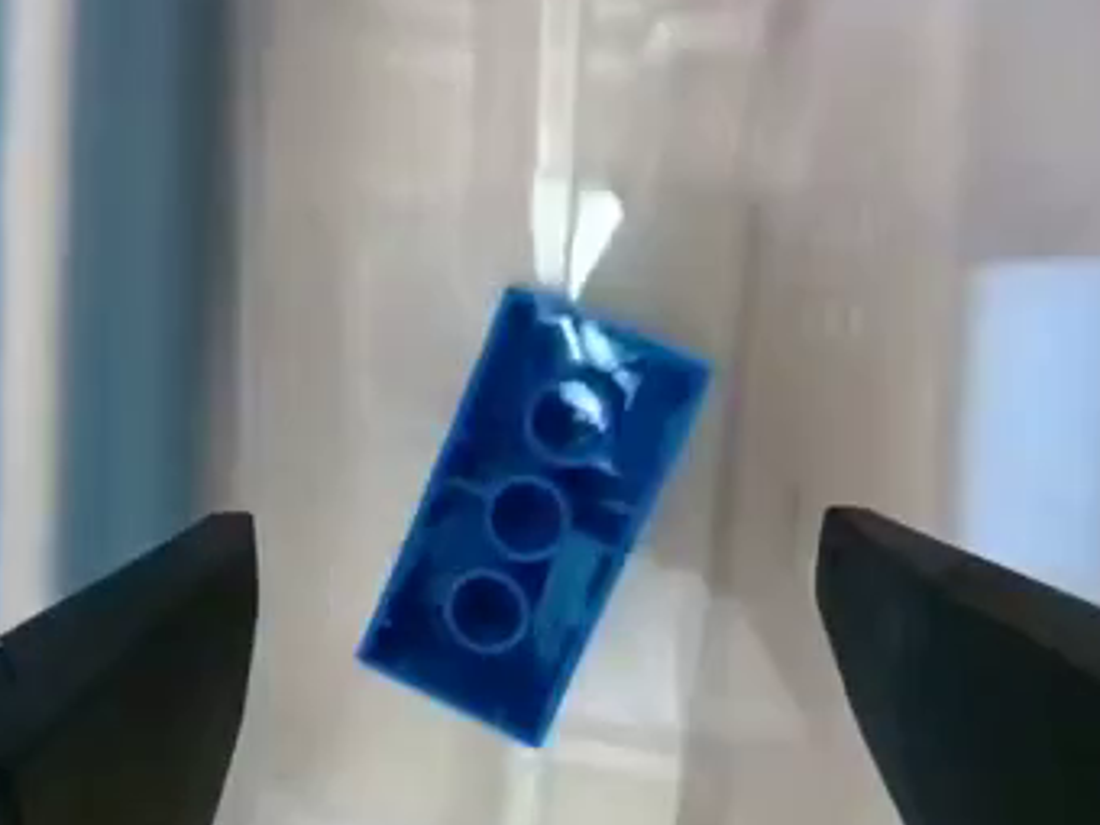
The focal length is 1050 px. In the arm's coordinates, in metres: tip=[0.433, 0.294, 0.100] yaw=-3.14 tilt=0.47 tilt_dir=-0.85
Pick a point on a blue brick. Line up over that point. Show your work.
Blue brick: at (535, 516)
Going straight down, the gripper lands at: (614, 511)
Gap right in the image: about -0.012 m
Gap up in the image: about -0.001 m
Image right, in the arm's axes = (cos(yaw), sin(yaw)) = (cos(-3.14), sin(-3.14)) = (-1.000, -0.002)
Image up, in the arm's axes = (-sin(yaw), cos(yaw)) = (0.002, -1.000)
Move = gap right * image right + gap up * image up = -0.012 * (-1.000, -0.002) + (-0.001) * (0.002, -1.000) = (0.012, 0.001) m
Goal = tip + move = (0.433, 0.294) + (0.012, 0.001) = (0.445, 0.295) m
Length of the move = sqrt(0.012^2 + 0.001^2) = 0.012 m
Lined up before moving (within 0.02 m)? 0.012 < 0.02, so yes
